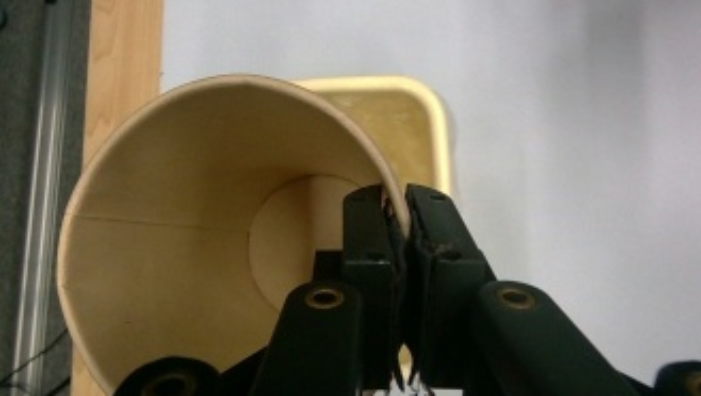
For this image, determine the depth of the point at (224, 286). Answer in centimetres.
17.5 centimetres
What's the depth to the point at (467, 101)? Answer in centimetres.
38.1 centimetres
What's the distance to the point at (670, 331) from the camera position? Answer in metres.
0.330 metres
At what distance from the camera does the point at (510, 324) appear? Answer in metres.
0.067 metres
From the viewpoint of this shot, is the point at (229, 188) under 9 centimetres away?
No
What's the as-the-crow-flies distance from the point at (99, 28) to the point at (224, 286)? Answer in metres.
0.432 metres
